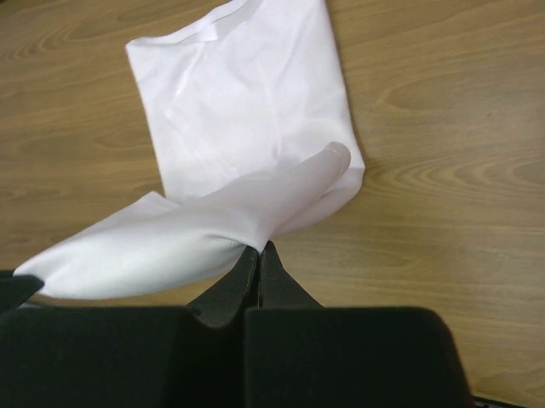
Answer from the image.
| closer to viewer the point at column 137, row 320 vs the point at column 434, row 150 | the point at column 137, row 320 |
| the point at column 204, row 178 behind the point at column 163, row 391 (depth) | 13.5 inches |
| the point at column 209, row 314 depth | 2.9 inches |
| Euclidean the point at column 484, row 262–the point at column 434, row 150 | 3.9 inches |
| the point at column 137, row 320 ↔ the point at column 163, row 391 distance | 0.3 inches |
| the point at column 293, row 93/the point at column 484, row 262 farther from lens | the point at column 293, row 93 |
